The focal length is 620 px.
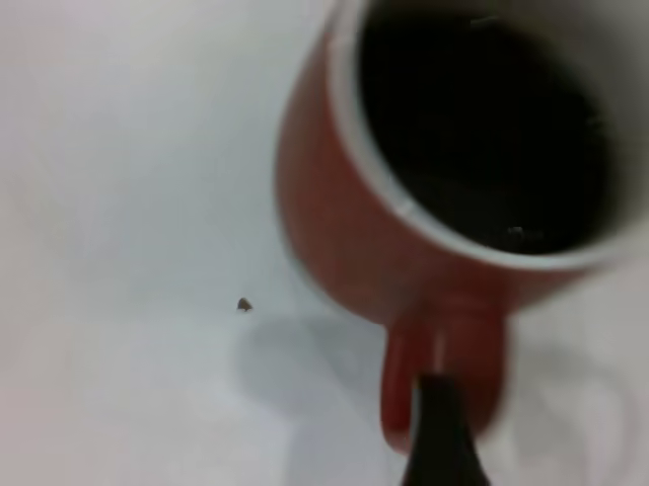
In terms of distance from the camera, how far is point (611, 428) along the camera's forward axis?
0.222 m

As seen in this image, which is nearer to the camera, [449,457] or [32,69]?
[449,457]

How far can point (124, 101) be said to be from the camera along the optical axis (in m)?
0.223

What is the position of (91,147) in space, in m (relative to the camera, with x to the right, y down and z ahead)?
(-0.079, -0.035, 0.217)

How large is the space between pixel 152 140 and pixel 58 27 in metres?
0.055

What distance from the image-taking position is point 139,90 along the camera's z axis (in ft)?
0.737

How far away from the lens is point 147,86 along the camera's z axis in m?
0.225

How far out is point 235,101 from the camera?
0.229 metres

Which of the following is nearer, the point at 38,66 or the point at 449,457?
the point at 449,457

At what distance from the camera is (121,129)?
220 mm

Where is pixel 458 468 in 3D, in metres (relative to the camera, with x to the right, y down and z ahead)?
(0.020, 0.032, 0.091)

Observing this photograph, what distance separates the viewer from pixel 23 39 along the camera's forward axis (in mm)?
223

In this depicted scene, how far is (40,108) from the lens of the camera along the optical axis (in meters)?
0.218

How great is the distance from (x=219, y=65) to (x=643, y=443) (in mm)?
207

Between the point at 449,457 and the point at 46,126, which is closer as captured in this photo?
the point at 449,457

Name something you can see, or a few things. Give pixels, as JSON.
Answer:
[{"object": "cup", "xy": [345, 222]}]

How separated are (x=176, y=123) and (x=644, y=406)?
0.198 meters

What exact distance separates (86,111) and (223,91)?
4.9cm
